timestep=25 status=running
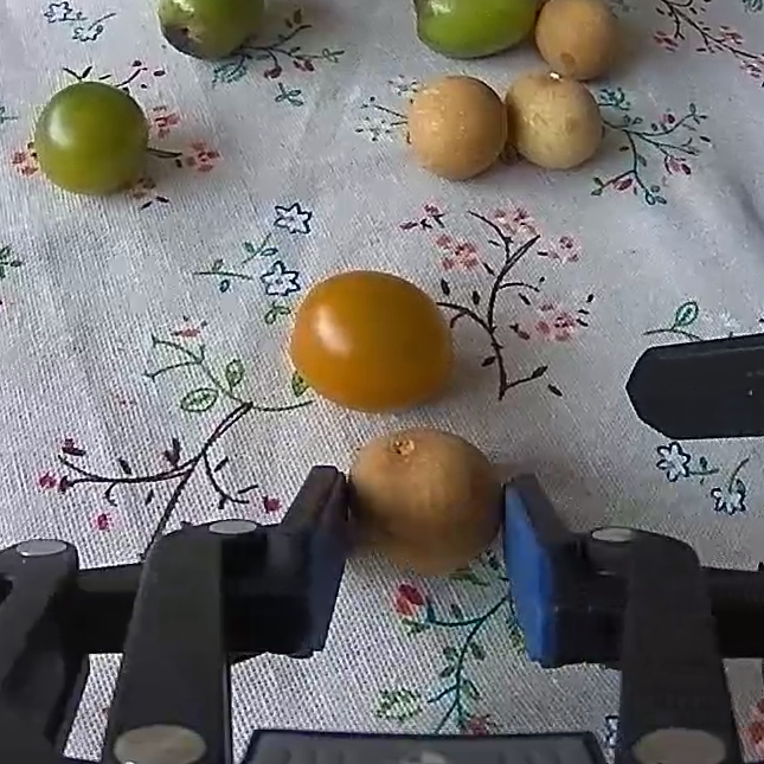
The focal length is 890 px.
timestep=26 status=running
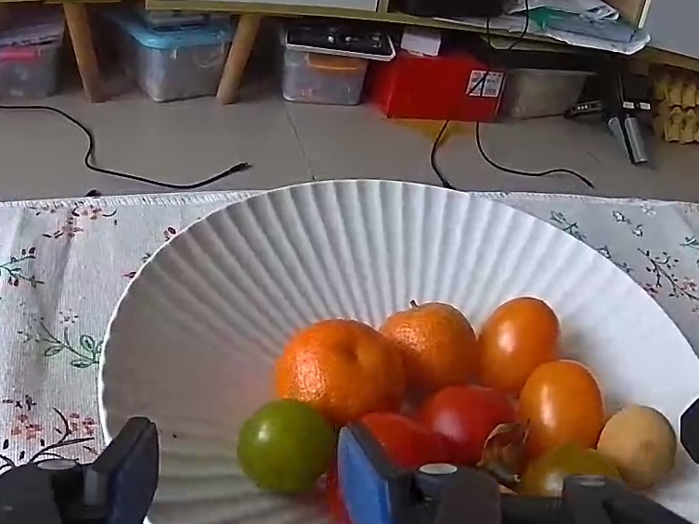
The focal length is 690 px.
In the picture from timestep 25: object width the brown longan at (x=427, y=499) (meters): 0.024
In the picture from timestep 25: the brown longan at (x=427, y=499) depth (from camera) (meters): 0.143
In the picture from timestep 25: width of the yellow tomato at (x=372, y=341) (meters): 0.032
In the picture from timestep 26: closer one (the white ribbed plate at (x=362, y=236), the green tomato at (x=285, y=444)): green tomato
